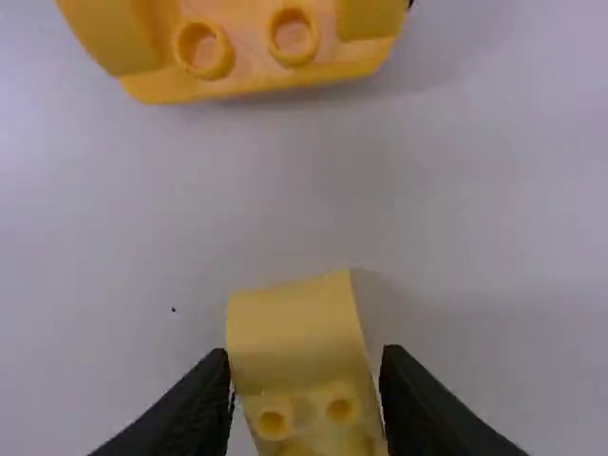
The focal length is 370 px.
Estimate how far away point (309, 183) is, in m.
0.093
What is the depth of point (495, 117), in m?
0.086
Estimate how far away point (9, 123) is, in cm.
9.1
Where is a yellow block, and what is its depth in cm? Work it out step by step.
Location: (294, 337)
Edge pixels: (237, 389), (368, 361)
Span in the image = √((368 - 237)² + (389 - 361)²) = 134 px
Physical span ≈ 3.0 cm
Distance from the camera = focal length · physical span / span in the image = 370 · 3.0 / 134 = 8.3 cm
